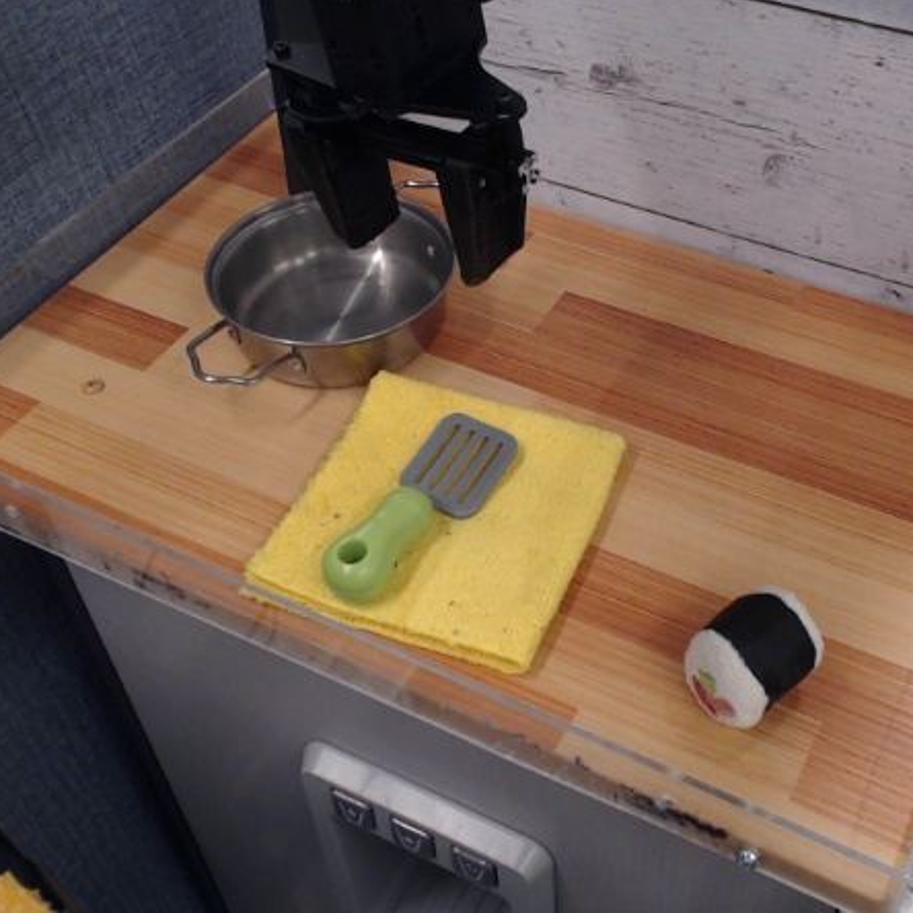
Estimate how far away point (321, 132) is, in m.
0.409
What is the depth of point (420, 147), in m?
0.395
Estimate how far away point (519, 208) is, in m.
0.409
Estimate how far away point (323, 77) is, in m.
0.395
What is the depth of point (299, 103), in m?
0.413
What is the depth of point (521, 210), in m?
0.409
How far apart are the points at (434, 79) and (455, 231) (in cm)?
4.7
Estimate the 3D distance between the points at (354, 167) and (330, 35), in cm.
6.1
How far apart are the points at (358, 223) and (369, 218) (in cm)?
0.5
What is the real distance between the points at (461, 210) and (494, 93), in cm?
3.7
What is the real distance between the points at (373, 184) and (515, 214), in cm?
5.9
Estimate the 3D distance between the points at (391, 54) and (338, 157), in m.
0.061
